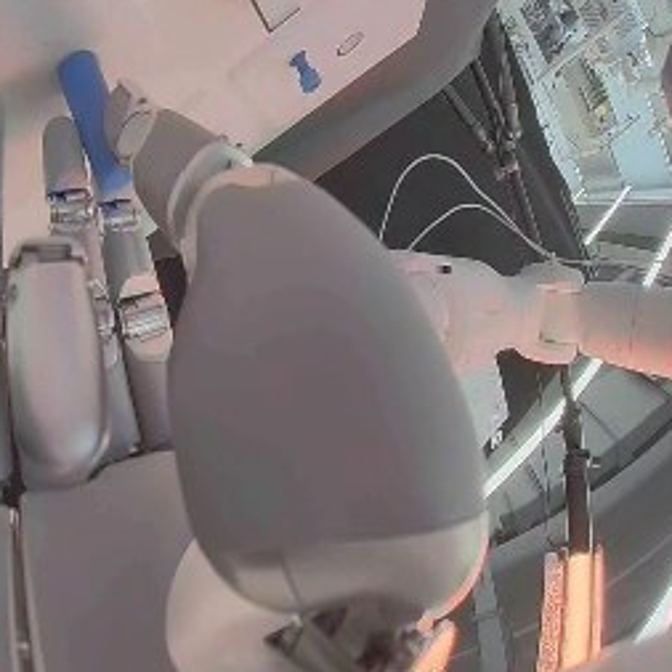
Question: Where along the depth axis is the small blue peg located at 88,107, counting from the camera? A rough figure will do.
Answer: 4 inches

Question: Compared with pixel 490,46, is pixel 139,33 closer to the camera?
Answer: Yes

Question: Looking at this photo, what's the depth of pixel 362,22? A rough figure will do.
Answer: 9 inches

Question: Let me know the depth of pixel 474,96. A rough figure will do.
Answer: 29 inches

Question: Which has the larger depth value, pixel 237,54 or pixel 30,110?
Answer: Pixel 237,54

